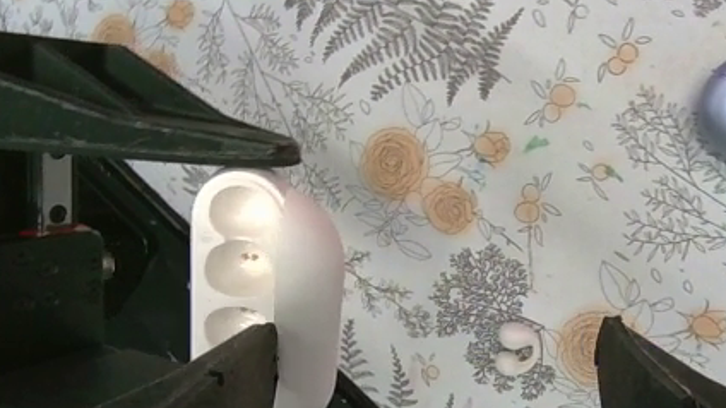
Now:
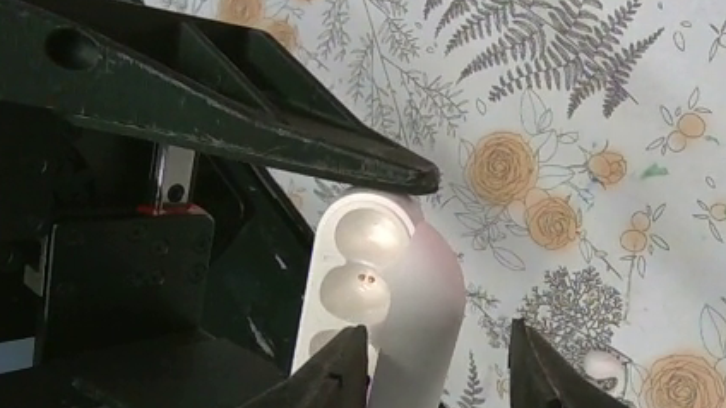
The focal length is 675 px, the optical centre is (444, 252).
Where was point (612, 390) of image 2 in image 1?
[531, 358]
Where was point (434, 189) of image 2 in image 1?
[297, 162]
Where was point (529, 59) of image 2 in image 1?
[404, 54]
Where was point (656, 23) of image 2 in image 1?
[516, 4]
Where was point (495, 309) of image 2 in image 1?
[409, 300]
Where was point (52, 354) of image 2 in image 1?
out of view
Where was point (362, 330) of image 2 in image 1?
moved
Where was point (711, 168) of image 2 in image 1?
[586, 133]
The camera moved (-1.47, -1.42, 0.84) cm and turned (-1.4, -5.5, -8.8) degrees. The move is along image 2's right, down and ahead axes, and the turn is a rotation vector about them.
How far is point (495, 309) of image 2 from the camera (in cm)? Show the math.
Same point in image 1: (409, 300)
Lens distortion: small
Corrected for the turn = (409, 300) rotated by (1.4, 5.5, 8.8) degrees = (468, 283)
Disparity in x = 468 - 495 = -27 px
Pixels from centre = 468 - 444 = 24 px
Depth = (focal length * move right - pixels from centre * move ahead) / disparity = (675 * (-1.47) - 24 * 0.84) / (-27) = (-992.25 - 20.16) / (-27) = -1012.41 / (-27) = 37.5 cm
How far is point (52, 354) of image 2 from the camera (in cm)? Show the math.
Same point in image 1: out of view, so can't triangulate
Depth ~ 18.3 cm
